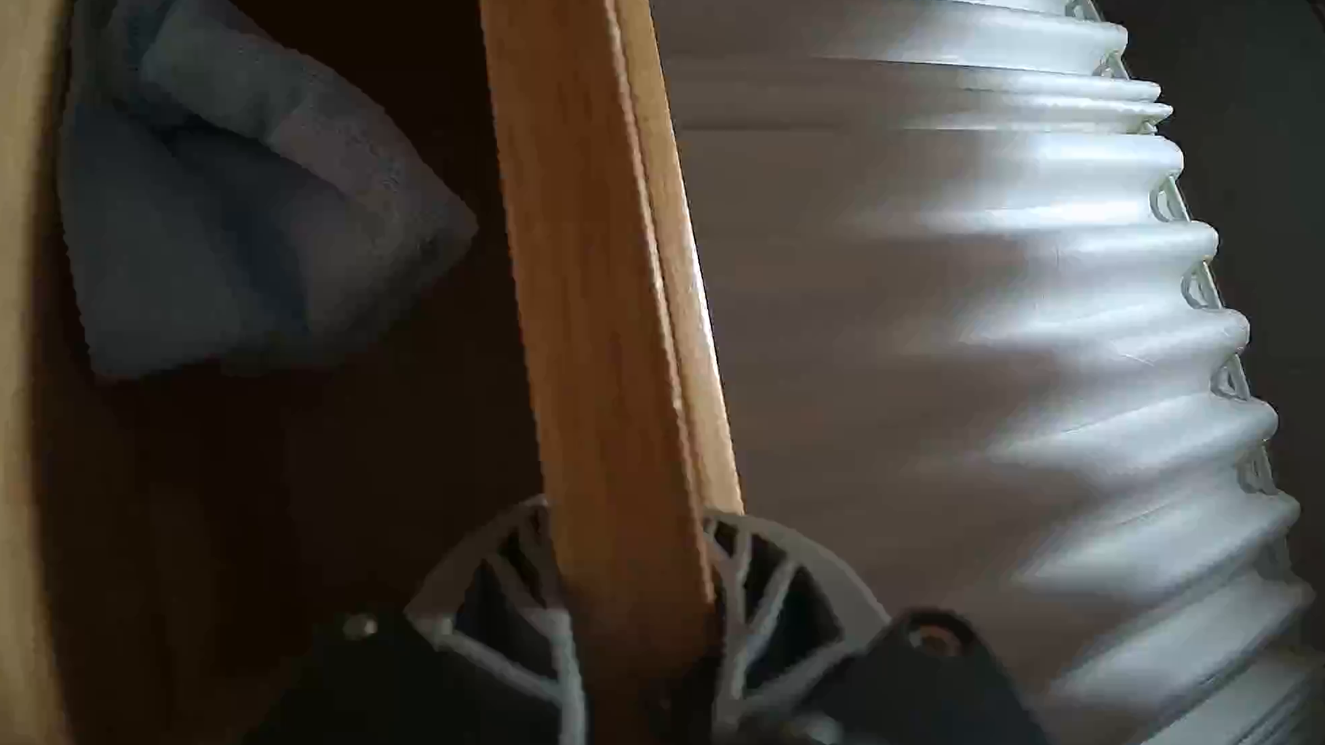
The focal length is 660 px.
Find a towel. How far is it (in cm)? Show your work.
Location: (253, 215)
Edge pixels: (63, 117), (376, 335)
Apparent size = sqrt((376 - 63)^2 + (335 - 117)^2) = 381 px
Physical size: about 13.6 cm
Distance from the camera = focal length * physical size / apparent size = 660 * 13.6 / 381 = 23.6 cm
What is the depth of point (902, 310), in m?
1.26
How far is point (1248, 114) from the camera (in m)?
1.71
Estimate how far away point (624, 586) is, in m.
0.09
